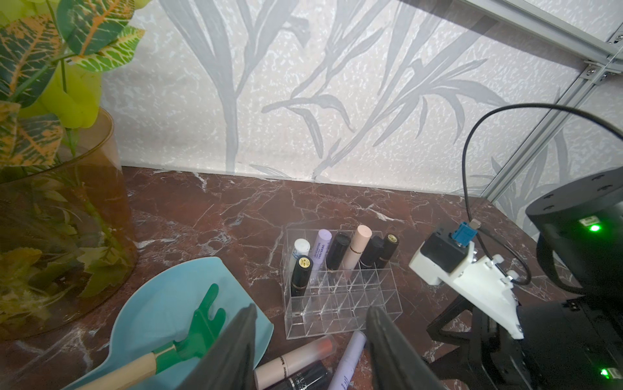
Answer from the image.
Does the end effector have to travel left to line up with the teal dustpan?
Yes.
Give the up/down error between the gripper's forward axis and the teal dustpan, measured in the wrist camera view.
13.2 cm down.
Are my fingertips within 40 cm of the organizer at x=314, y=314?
Yes.
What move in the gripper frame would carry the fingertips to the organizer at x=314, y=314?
0.6 cm right; 17.1 cm down; 12.5 cm forward.
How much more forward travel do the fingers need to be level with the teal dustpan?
Roughly 9.3 cm.
